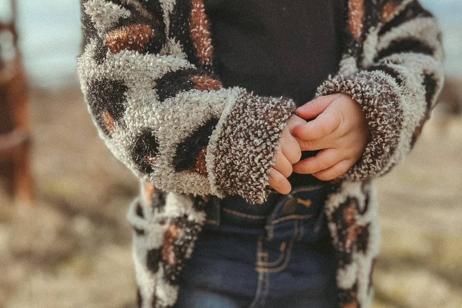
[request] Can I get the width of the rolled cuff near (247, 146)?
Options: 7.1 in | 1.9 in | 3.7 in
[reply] 1.9 in
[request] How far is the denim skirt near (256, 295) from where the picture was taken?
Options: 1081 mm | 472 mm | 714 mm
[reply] 714 mm
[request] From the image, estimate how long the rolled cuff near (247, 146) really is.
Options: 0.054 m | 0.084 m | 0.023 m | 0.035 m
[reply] 0.084 m
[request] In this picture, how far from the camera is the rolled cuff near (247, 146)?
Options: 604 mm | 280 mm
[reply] 604 mm
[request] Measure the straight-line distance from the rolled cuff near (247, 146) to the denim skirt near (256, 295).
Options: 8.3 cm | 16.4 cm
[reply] 16.4 cm
